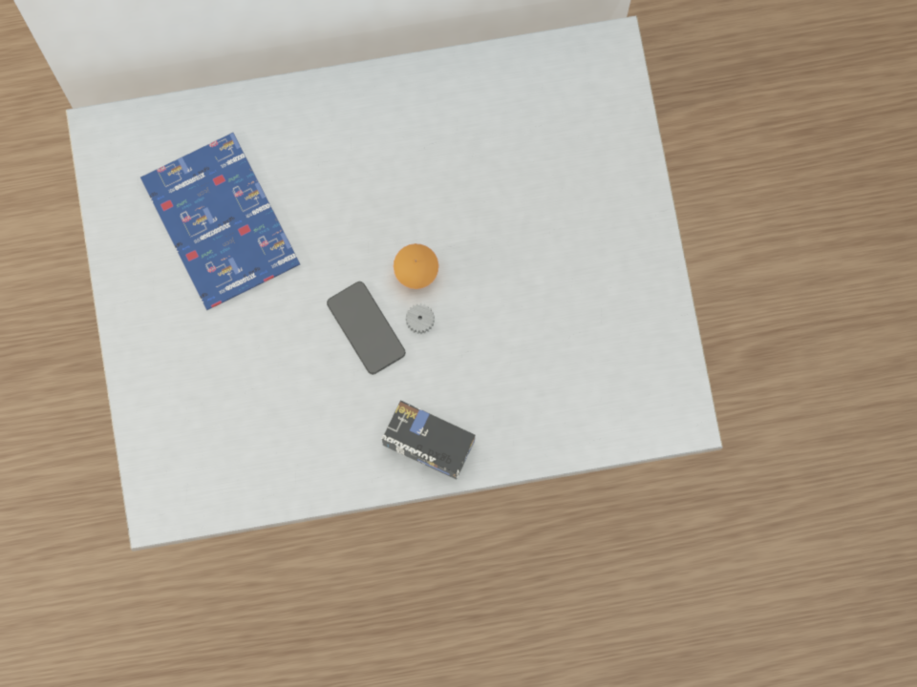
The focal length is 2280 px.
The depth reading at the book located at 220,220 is 3.70 meters.
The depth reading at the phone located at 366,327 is 3.67 meters.
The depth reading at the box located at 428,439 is 3.57 meters.
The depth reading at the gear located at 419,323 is 3.66 meters.
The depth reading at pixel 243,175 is 3.71 meters.
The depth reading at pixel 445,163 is 3.73 meters.
